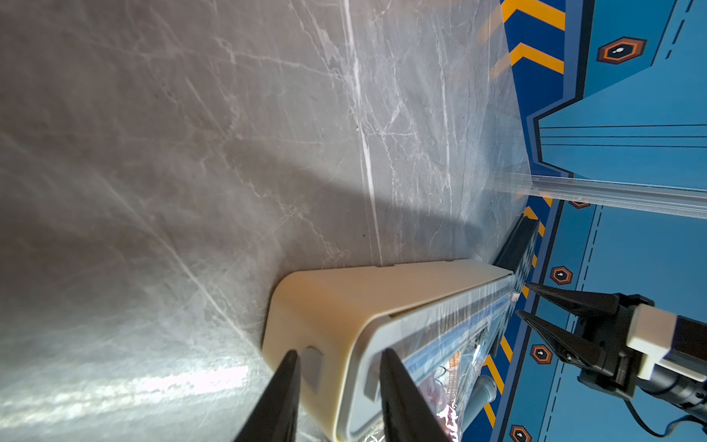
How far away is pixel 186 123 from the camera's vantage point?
0.09 meters

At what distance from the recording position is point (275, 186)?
0.13m

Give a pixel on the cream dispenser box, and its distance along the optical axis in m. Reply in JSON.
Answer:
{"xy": [361, 301], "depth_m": 0.118}

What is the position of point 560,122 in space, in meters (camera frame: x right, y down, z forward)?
(0.402, -0.180, 0.520)

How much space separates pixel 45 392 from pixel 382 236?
0.18 metres

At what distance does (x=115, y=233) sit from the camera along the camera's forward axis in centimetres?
8.3

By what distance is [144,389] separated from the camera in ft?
0.33

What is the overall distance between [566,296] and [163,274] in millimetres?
398

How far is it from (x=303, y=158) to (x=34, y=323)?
0.11 metres

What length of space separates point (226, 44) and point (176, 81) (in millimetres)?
24

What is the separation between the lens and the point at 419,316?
0.433 feet

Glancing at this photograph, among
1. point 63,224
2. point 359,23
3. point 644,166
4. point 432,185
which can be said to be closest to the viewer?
point 63,224

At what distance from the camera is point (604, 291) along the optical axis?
657 millimetres

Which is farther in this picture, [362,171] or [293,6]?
[362,171]

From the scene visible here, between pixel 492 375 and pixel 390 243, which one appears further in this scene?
pixel 492 375

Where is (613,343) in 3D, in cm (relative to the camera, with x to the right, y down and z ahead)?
(27.2, 12.1, 28.7)

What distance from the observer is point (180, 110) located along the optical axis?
0.09m

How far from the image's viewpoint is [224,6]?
3.71 inches
